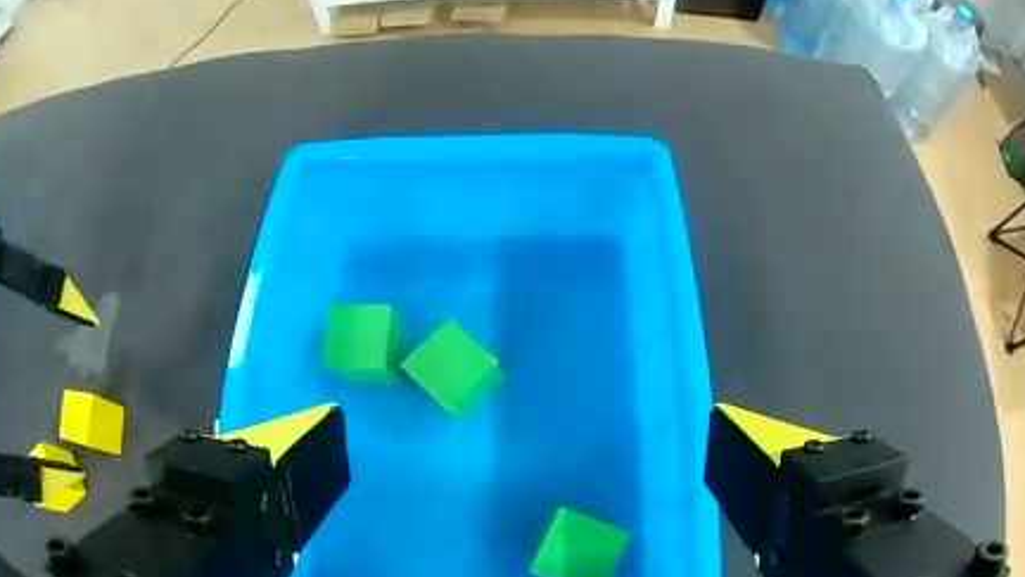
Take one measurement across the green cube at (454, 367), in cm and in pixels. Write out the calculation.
Actual span ≈ 2.9 cm
Edge pixels: (429, 395), (478, 343)
Apparent span = sqrt((478 - 429)^2 + (395 - 343)^2) = 71 px
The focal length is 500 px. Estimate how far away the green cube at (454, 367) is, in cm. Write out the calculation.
Depth = focal length * actual span / apparent span = 500 * 2.9 / 71 = 20.4 cm
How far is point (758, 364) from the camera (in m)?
0.233
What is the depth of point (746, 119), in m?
0.316
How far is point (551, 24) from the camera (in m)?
1.471
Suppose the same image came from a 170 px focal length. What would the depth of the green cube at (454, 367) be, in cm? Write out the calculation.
Depth = focal length * actual span / apparent span = 170 * 2.9 / 71 = 6.9 cm
